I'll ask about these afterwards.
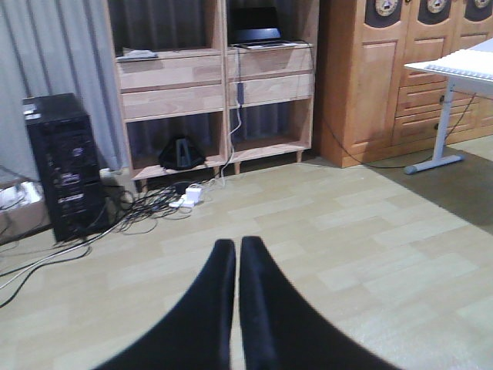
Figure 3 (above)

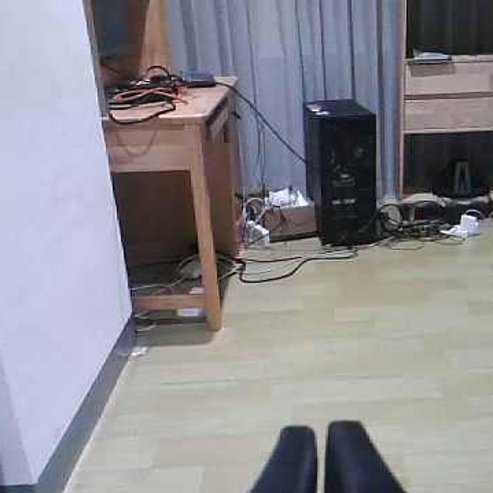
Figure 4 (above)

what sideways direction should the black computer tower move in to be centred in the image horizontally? Left.
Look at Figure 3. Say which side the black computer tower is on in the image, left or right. Left.
